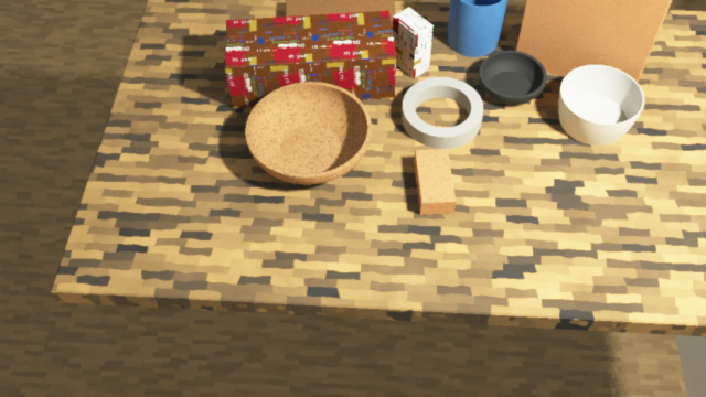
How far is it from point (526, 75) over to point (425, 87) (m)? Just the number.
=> 0.15
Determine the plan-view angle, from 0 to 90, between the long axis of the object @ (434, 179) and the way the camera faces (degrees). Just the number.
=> 2
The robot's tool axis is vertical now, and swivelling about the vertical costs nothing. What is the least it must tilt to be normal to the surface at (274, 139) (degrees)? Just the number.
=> 29
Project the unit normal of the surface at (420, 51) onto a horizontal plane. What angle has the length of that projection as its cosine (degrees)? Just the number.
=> 0
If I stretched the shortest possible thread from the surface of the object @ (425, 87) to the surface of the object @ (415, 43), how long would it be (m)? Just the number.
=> 0.03
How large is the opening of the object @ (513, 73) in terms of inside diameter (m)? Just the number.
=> 0.08
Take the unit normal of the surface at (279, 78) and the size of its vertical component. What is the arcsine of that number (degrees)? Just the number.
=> 0
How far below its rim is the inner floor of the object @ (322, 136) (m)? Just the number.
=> 0.04
